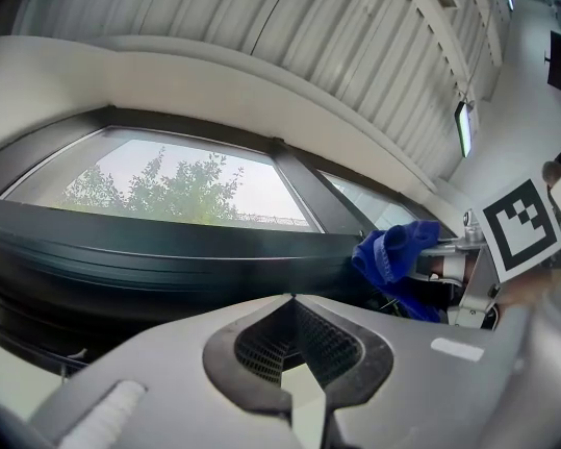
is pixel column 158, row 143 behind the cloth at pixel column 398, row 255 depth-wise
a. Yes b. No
a

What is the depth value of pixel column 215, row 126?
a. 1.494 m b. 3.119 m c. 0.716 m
c

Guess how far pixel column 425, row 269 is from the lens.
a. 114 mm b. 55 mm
a

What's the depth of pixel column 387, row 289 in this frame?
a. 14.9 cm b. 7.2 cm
a

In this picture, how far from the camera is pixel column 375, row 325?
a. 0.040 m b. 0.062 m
b

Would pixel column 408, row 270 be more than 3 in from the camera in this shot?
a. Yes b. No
a

